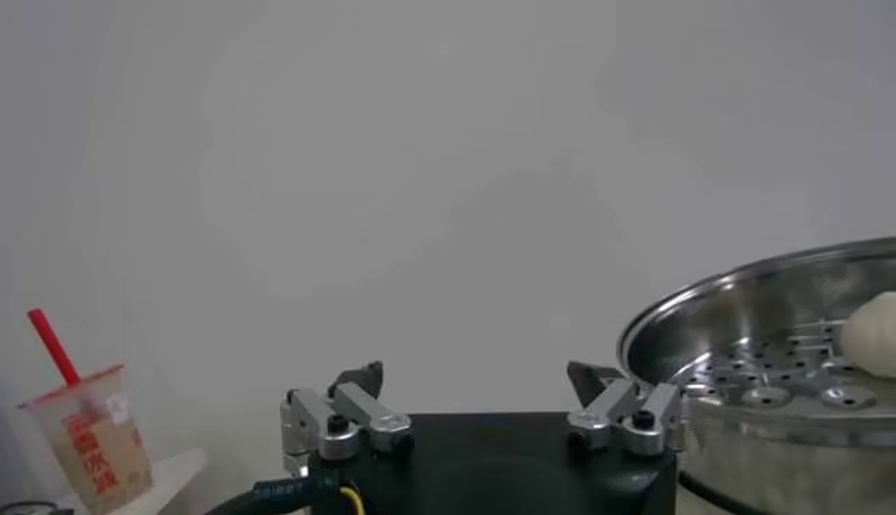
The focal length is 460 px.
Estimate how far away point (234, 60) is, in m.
0.572
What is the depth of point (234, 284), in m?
0.604
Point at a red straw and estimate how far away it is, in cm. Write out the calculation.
Location: (38, 319)
Edge pixels: (33, 309), (74, 384)
Size in pixels = √((74 − 33)² + (384 − 309)²) = 85 px
Physical size ≈ 9.0 cm
Distance from the camera = focal length × physical size / size in pixels = 460 × 9.0 / 85 = 48.7 cm
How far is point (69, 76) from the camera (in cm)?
56.7
